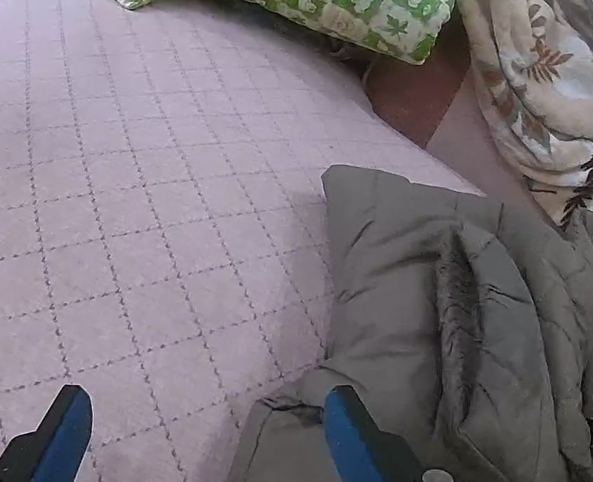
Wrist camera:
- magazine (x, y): magazine not found
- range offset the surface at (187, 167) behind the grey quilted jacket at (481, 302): 10 centimetres
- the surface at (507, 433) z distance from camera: 17 centimetres
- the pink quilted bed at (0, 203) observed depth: 20 centimetres
